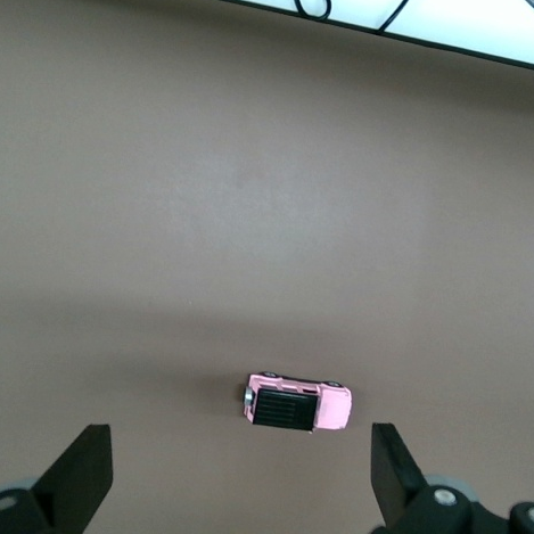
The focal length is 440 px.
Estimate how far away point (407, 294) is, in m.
0.556
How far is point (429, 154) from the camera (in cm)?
55.2
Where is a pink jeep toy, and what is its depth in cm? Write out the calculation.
Location: (280, 402)
Endpoints: (244, 395), (350, 410)
Size in pixels = sqrt((350 - 244)**2 + (410 - 395)**2) = 107 px
Physical size ~ 12.9 cm
Distance from the camera = focal length * physical size / size in pixels = 440 * 12.9 / 107 = 53.0 cm
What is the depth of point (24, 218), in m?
0.496
